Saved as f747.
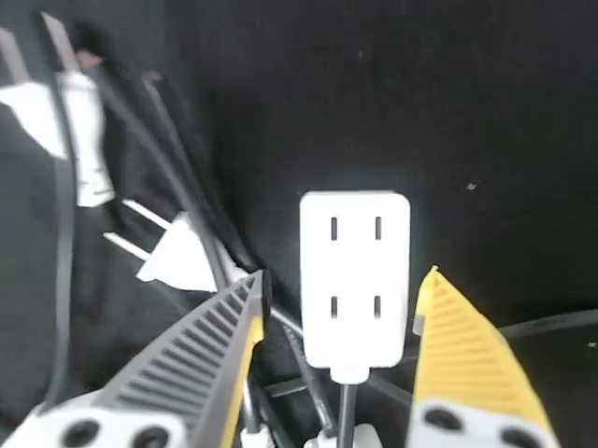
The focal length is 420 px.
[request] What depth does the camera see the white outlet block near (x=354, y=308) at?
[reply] Around 10.8 cm.
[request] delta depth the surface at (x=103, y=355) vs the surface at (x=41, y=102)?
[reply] Around 3.6 cm.
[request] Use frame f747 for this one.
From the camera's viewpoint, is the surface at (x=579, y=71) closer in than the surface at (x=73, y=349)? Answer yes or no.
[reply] Yes.
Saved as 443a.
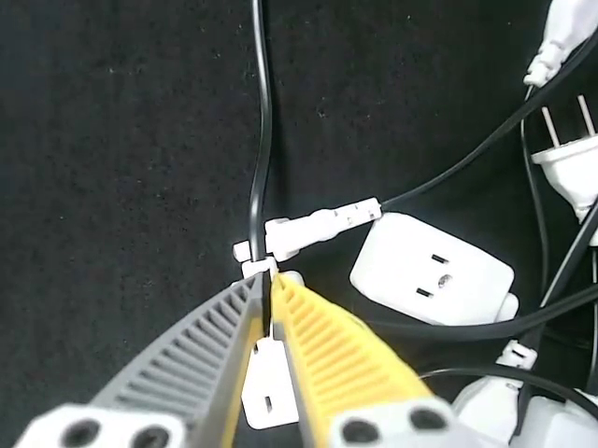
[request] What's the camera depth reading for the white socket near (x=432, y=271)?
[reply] Around 13.6 cm.
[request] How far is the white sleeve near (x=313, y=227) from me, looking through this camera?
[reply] Around 14.2 cm.
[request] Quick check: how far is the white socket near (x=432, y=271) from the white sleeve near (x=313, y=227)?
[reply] Around 4.0 cm.
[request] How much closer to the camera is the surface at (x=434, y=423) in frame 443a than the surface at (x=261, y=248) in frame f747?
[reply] 6.0 cm.
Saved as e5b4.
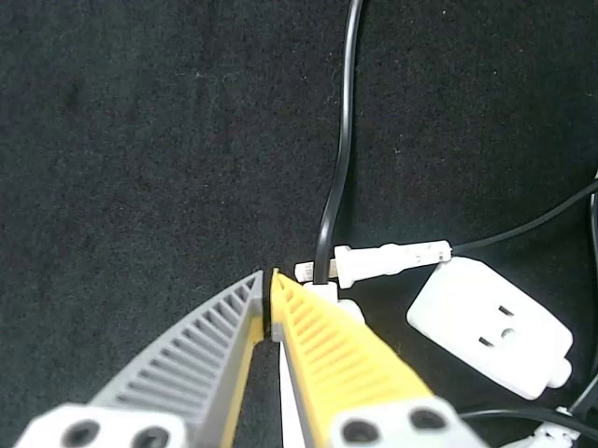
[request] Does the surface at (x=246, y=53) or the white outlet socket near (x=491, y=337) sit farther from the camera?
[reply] The surface at (x=246, y=53).
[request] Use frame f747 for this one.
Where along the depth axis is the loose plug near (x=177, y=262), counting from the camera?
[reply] Around 12.5 cm.
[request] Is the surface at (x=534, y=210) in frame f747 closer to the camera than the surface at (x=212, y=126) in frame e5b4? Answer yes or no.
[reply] Yes.
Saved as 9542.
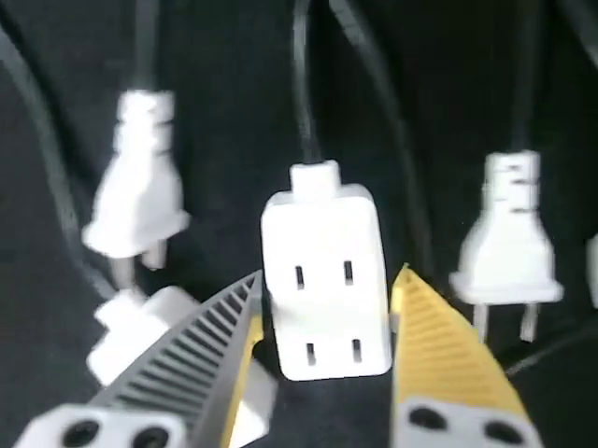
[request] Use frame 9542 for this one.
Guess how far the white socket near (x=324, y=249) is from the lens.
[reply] Around 11.0 cm.
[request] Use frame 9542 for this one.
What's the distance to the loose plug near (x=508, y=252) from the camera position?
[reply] Around 10.5 cm.
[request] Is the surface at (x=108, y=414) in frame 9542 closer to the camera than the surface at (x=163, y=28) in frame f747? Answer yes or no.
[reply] Yes.
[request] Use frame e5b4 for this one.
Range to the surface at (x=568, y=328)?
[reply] Around 15.6 cm.
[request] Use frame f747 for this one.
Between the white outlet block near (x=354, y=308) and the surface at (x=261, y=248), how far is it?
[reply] Around 3.8 cm.
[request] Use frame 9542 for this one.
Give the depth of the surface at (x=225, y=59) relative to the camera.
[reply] Around 11.0 cm.
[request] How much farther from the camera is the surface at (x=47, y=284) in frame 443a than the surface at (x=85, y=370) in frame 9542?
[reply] 2.6 cm.
